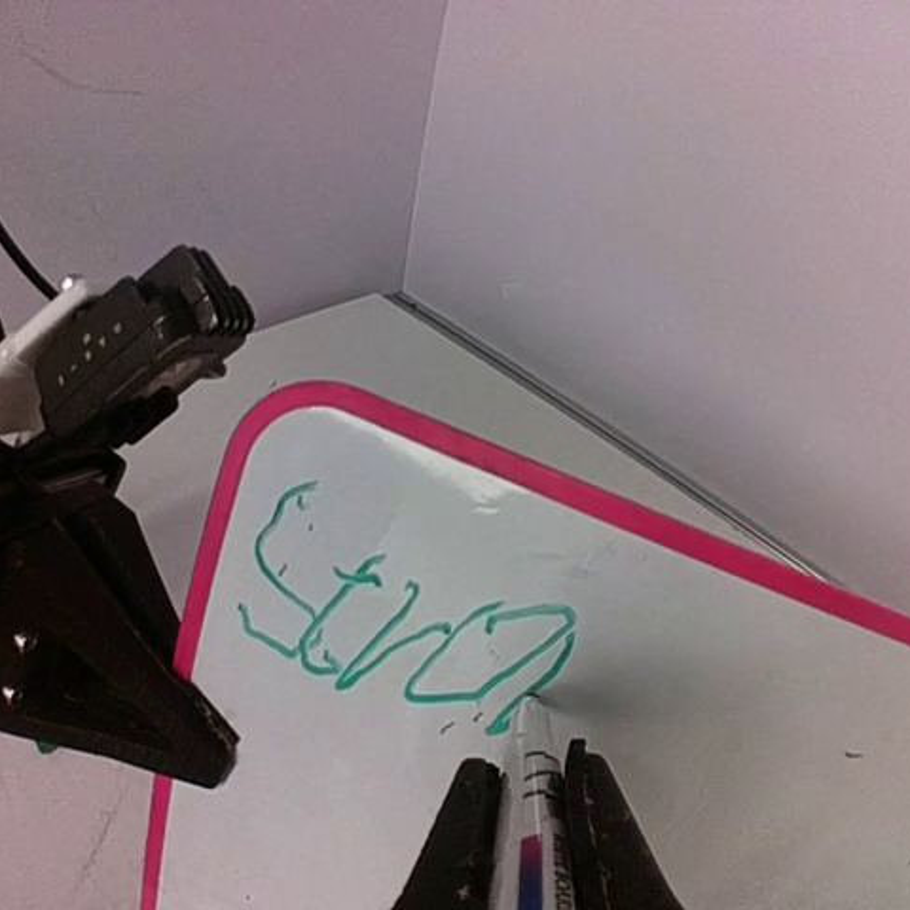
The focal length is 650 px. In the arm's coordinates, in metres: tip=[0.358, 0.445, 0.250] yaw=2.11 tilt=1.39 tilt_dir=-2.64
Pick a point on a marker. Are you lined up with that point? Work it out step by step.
Marker: pixel (531, 880)
Spot straight below the gripper: (543, 782)
Error right in the picture ≈ -0.007 m
Error up in the picture ≈ -0.023 m
Picture right, in the arm's axes = (cos(yaw), sin(yaw)) = (cos(2.11), sin(2.11)) = (-0.513, 0.858)
Picture up, in the arm's axes = (-sin(yaw), cos(yaw)) = (-0.858, -0.513)
Move = error right * picture right + error up * picture up = -0.007 * (-0.513, 0.858) + (-0.023) * (-0.858, -0.513) = (0.023, 0.006) m
New position = tip + move = (0.358, 0.445) + (0.023, 0.006) = (0.381, 0.451) m
Length of the move = sqrt(0.023^2 + 0.006^2) = 0.024 m
Lined up (within 0.02 m)? 0.024 >= 0.02, so no
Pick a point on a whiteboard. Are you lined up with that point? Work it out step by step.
Whiteboard: pixel (400, 577)
Spot straight below the gripper: (543, 782)
Error right in the picture ≈ -0.029 m
Error up in the picture ≈ 0.057 m
Picture right, in the arm's axes = (cos(yaw), sin(yaw)) = (cos(2.11), sin(2.11)) = (-0.513, 0.858)
Picture up, in the arm's axes = (-sin(yaw), cos(yaw)) = (-0.858, -0.513)
Move = error right * picture right + error up * picture up = -0.029 * (-0.513, 0.858) + 0.057 * (-0.858, -0.513) = (-0.034, -0.054) m
New position = tip + move = (0.358, 0.445) + (-0.034, -0.054) = (0.324, 0.391) m
Length of the move = sqrt((-0.034)^2 + (-0.054)^2) = 0.064 m
Lined up (within 0.02 m)? 0.064 >= 0.02, so no
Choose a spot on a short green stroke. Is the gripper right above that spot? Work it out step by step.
Short green stroke: pixel (531, 672)
Spot straight below the gripper: (543, 782)
Error right in the picture ≈ 0.005 m
Error up in the picture ≈ 0.043 m
Picture right, in the arm's axes = (cos(yaw), sin(yaw)) = (cos(2.11), sin(2.11)) = (-0.513, 0.858)
Picture up, in the arm's axes = (-sin(yaw), cos(yaw)) = (-0.858, -0.513)
Move = error right * picture right + error up * picture up = 0.005 * (-0.513, 0.858) + 0.043 * (-0.858, -0.513) = (-0.039, -0.018) m
New position = tip + move = (0.358, 0.445) + (-0.039, -0.018) = (0.319, 0.427) m
Length of the move = sqrt((-0.039)^2 + (-0.018)^2) = 0.043 m
Lined up (within 0.02 m)? 0.043 >= 0.02, so no
